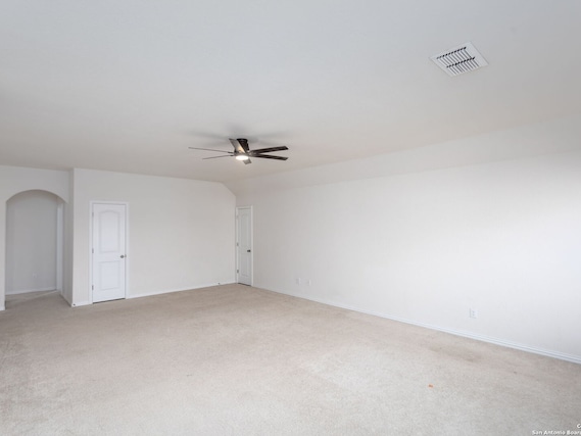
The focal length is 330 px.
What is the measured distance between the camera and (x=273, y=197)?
7.61 metres

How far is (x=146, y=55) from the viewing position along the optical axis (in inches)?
86.4

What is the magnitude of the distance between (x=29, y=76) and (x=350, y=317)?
501cm

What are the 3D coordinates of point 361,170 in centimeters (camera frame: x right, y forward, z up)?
(122, 558, 82)

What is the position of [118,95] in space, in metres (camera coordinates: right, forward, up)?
(-1.49, 2.86, 1.06)

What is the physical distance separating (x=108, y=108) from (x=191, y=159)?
238 centimetres

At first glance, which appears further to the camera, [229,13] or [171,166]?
[171,166]

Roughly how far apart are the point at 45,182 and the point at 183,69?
19.0 ft

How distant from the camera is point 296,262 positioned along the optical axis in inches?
278

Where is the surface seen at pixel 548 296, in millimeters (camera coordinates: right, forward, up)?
(3038, 3843, -925)

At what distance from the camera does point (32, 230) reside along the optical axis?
25.0 feet

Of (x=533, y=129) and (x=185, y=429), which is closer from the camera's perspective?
(x=185, y=429)

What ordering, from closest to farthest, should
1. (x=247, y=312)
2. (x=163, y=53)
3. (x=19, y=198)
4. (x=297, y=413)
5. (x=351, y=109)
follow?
(x=163, y=53) → (x=297, y=413) → (x=351, y=109) → (x=247, y=312) → (x=19, y=198)

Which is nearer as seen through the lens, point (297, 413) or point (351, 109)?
point (297, 413)

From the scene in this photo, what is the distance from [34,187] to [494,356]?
26.6 ft

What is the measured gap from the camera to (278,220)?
748 centimetres

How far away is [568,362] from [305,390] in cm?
299

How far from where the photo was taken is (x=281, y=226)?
7404 millimetres

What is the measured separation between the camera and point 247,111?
326cm

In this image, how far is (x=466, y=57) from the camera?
2221 millimetres

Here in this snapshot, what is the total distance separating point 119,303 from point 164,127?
4282 mm

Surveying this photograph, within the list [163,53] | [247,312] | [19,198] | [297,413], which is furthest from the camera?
[19,198]

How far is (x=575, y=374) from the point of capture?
3.35 meters
